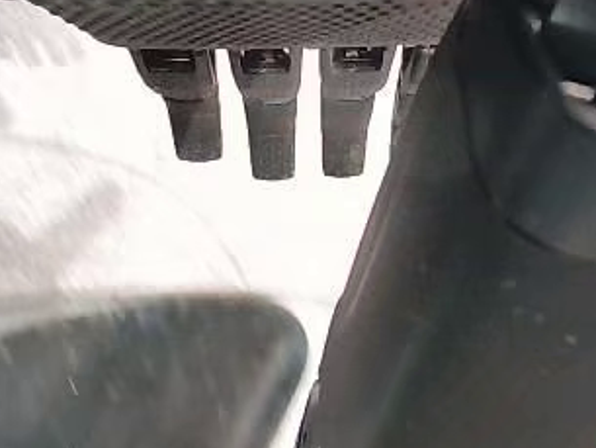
Query: what is distance between the point at column 462, row 378 and the point at column 489, row 353
Measure in inches.
Result: 0.2 inches
Query: I'd like to know the distance between the point at column 288, row 22 and the point at column 419, row 28. Measure in inches.
Result: 0.8 inches
Query: In terms of depth, which comes first from the camera: the point at column 419, row 28 or the point at column 579, row 331?
Result: the point at column 579, row 331
Query: If you measured straight from the point at column 579, row 331 to the point at column 468, row 333 with a ruler, what would you get in inches?
Result: 0.4 inches
Query: How far off is the point at column 468, row 333 from whoever took this picture in inches?
Result: 2.4 inches
Query: the depth at the point at column 288, row 22 in inches?
Result: 3.2 inches
Query: So how far away from us is the point at column 489, row 353 in this picture in inches?
Result: 2.4 inches
Query: Give me the depth of the point at column 454, row 286. Measure in inches.
Result: 2.3 inches
